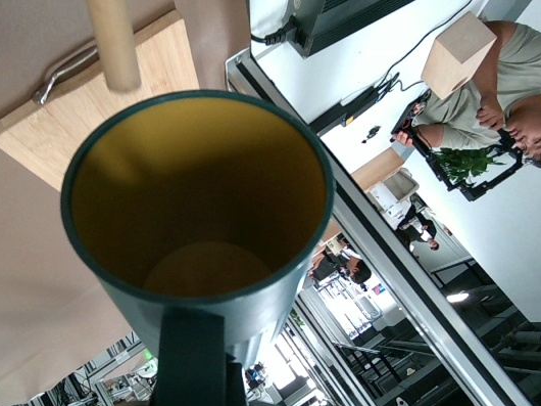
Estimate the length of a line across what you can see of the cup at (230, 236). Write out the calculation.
True span ≈ 7.2 cm
Opposite edges: (112, 298), (332, 184)
Span in the image = √((332 − 112)² + (298 − 184)²) = 248 px
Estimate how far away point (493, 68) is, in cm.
146.1
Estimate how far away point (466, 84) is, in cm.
154.5
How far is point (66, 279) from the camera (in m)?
0.846
